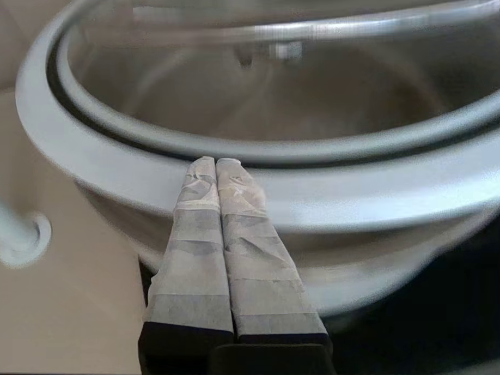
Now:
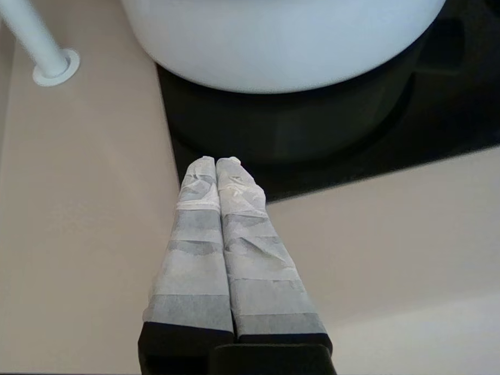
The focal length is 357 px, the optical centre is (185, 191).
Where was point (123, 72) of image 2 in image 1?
[100, 255]
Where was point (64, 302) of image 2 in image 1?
out of view
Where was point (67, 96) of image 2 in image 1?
[35, 286]
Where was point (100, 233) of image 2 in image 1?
out of view
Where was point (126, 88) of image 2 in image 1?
[102, 279]
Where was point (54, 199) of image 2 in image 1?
out of view
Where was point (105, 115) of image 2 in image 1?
[78, 319]
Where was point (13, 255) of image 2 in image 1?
out of view
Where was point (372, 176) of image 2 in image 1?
out of view
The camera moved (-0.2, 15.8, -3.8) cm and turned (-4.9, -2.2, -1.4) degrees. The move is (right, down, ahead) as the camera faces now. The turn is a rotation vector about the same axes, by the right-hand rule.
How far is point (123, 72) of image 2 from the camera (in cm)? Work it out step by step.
In image 1: (100, 255)
Lens distortion: small
Corrected for the turn = (100, 255) rotated by (4.9, 2.2, 1.4) degrees = (114, 222)
Disparity in y = 222 - 72 = 150 px
Pixels from centre = 222 - 191 = 31 px
Depth = (focal length × move down - pixels from centre × move ahead) / disparity = (357 × 15.8 - 31 × (-3.8)) / 150 = (5640.6 - (-117.8)) / 150 = 5758.4 / 150 = 38.4 cm
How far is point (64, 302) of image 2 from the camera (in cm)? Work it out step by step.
In image 1: out of view, so can't triangulate
Estimated depth ≈ 27.6 cm
